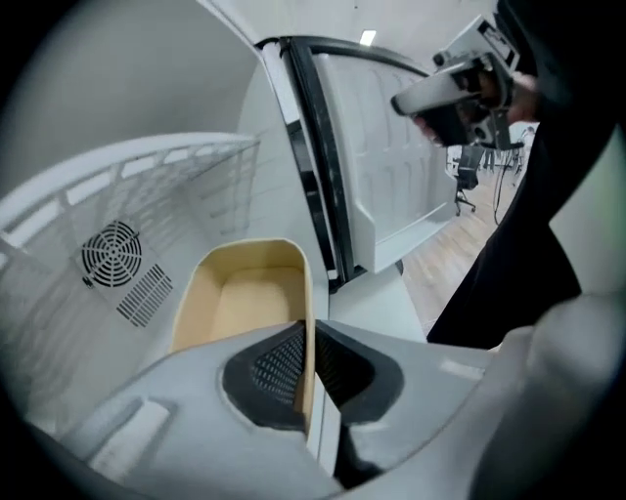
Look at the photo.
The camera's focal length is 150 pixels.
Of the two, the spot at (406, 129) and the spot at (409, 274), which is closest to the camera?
the spot at (406, 129)
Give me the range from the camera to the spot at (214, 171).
20.0 centimeters
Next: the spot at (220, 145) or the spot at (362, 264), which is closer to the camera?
the spot at (220, 145)
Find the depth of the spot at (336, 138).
18.0 centimeters
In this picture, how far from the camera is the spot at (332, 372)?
8.0 centimeters
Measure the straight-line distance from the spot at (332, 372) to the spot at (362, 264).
23.9 centimeters
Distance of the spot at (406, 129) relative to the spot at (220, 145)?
33.0 centimeters
